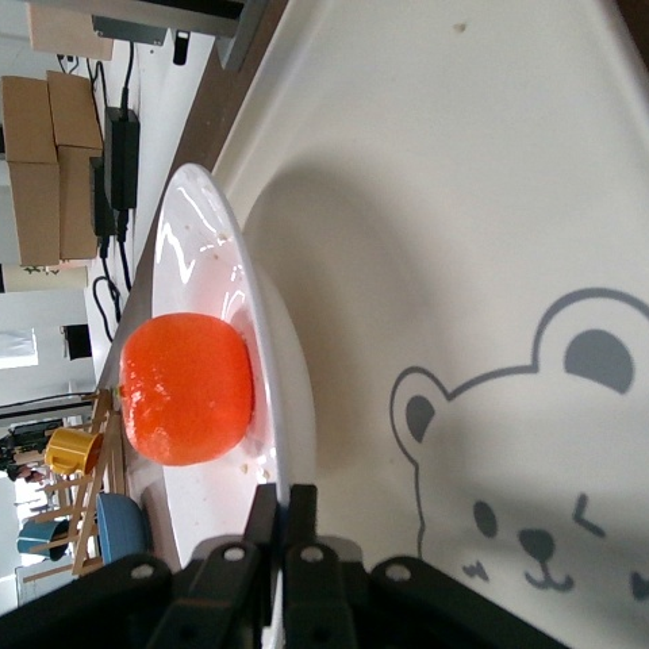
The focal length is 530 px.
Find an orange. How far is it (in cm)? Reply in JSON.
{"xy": [187, 395], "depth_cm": 22.9}
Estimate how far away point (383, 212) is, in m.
0.18
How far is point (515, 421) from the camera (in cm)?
14.2
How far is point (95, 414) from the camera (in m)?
0.93
